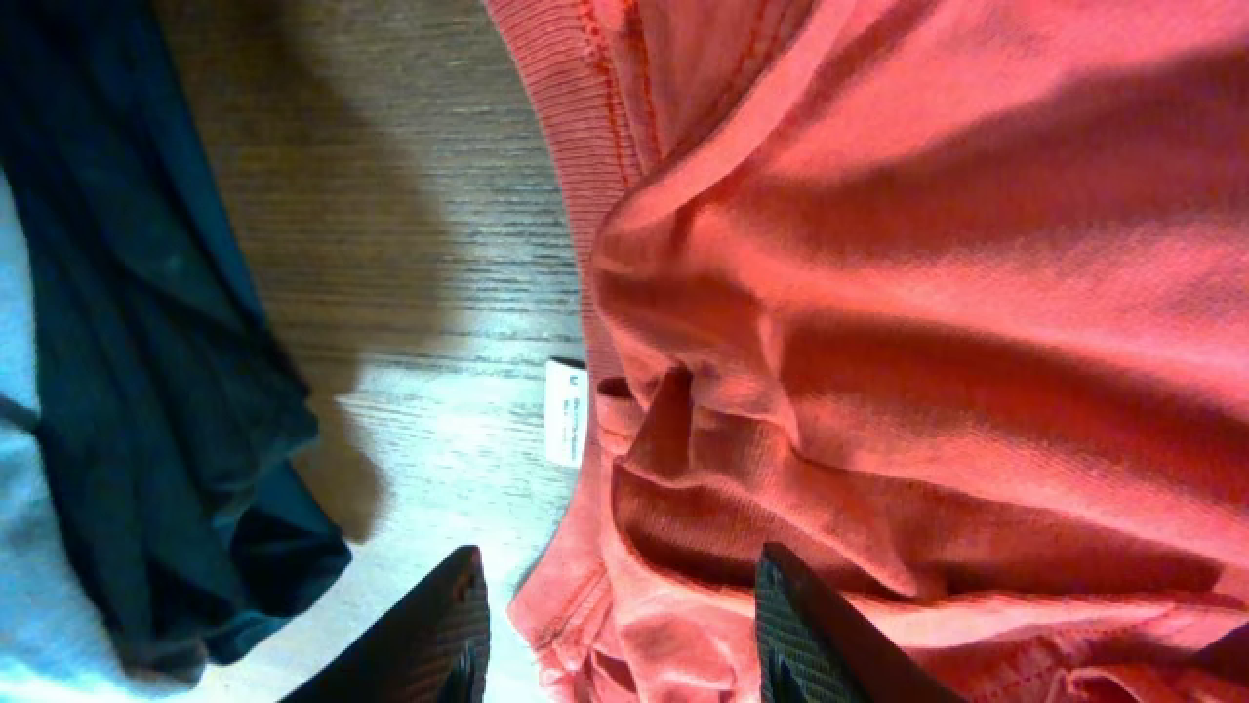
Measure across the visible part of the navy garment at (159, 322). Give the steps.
Physical span ≈ 5.1 cm
Edges: (40, 353), (256, 298)
Span in pixels = √((256 - 40)² + (353 - 298)²) = 223 px
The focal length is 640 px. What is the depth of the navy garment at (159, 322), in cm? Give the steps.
Distance = focal length × physical span / span in pixels = 640 × 5.1 / 223 = 14.6 cm
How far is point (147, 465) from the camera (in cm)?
13.3
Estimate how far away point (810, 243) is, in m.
0.11
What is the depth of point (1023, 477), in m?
0.11
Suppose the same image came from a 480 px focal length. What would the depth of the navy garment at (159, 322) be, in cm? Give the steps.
Distance = focal length × physical span / span in pixels = 480 × 5.1 / 223 = 11.0 cm
